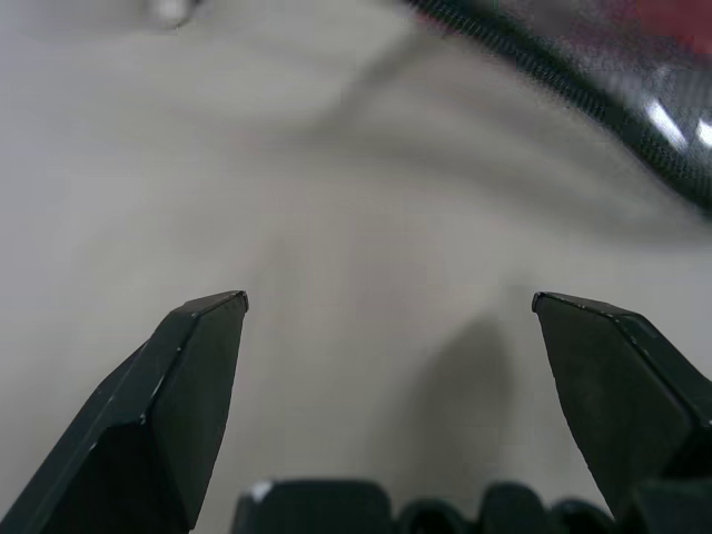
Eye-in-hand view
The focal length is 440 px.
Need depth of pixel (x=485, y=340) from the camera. About 0.108 metres.
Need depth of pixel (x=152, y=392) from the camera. About 0.061 metres.
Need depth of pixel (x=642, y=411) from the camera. About 0.066 metres.
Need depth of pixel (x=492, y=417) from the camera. About 0.098 metres.
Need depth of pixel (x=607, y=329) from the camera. About 0.075 metres.
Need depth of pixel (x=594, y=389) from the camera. About 0.078 metres.
